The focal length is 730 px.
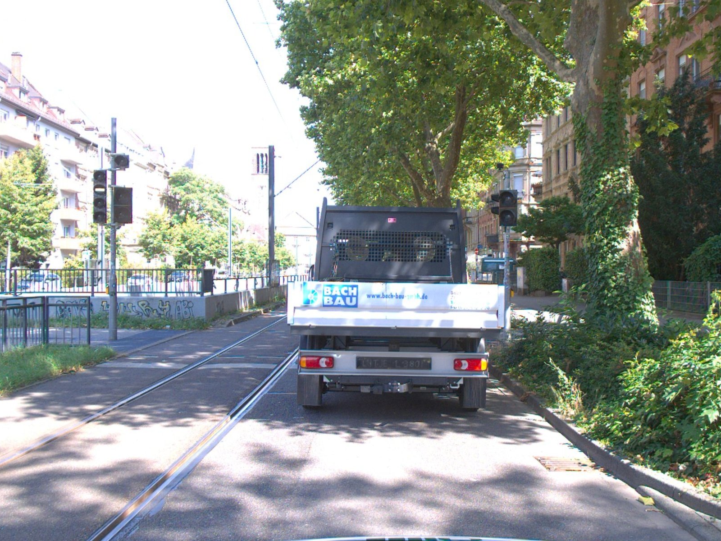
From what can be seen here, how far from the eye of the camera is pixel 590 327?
31.3ft

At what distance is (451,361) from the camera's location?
725 cm

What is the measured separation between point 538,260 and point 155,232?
1902 inches

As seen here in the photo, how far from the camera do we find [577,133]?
404 inches

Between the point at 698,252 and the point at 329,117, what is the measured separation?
14.5 metres

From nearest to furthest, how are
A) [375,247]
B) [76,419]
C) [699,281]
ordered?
[76,419] < [375,247] < [699,281]

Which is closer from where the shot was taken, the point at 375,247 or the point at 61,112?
the point at 375,247

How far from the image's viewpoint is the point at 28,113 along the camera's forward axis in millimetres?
66851

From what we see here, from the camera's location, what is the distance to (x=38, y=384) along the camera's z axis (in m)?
9.72

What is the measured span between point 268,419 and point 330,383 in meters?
0.77

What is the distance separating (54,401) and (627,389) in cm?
634

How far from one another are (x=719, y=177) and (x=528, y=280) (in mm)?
15100

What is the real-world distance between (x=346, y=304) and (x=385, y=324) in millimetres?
410

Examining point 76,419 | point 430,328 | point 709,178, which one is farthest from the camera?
point 709,178

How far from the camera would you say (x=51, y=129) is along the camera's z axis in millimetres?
72654

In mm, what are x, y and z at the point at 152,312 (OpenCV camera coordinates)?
(-5626, 1082, 19862)

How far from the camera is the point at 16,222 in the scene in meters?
45.2

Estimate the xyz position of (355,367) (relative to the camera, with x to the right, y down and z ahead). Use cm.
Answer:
(-5, 92, 726)

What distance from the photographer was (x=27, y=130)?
6796cm

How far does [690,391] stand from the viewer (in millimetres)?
5421

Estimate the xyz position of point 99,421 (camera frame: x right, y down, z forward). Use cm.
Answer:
(-264, 145, 746)

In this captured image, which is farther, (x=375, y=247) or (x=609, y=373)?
(x=375, y=247)
